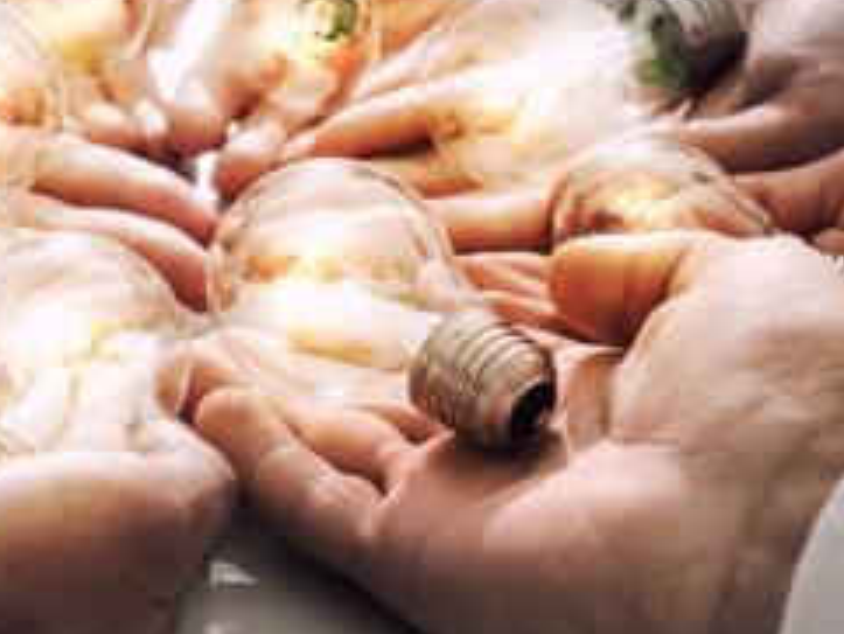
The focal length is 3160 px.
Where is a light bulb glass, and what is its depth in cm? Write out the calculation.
Position in the image: (365, 306)
Edges: (225, 215), (544, 418)
Apparent size = √((544 − 225)² + (418 − 215)²) = 378 px
Physical size ≈ 9.1 cm
Distance from the camera = focal length × physical size ÷ apparent size = 3160 × 9.1 ÷ 378 = 76.1 cm
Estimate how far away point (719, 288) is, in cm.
72.0
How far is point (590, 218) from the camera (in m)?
0.781
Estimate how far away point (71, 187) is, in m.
0.852
